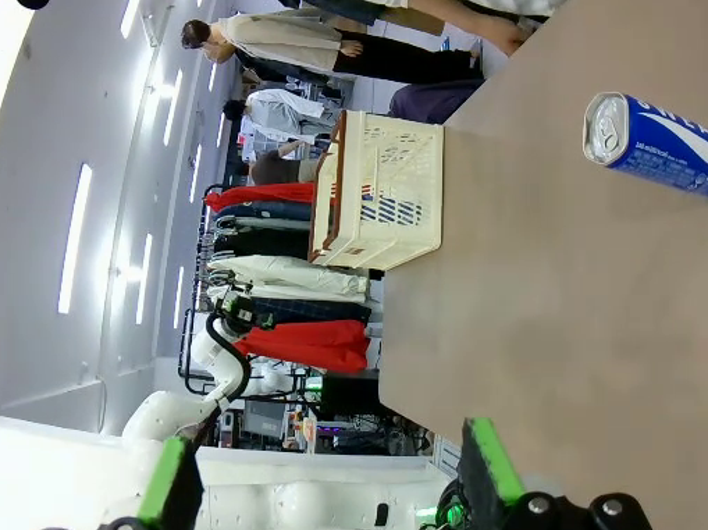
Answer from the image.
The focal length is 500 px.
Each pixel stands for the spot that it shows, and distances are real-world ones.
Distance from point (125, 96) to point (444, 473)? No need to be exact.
Around 410 centimetres.

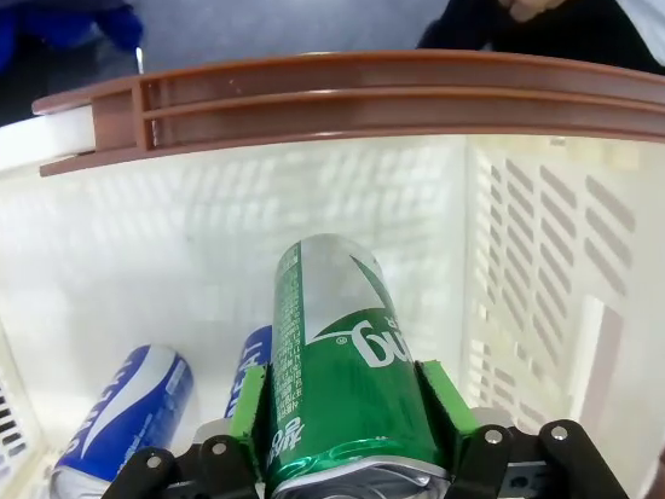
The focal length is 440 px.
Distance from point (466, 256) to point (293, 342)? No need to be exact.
Around 17 centimetres.

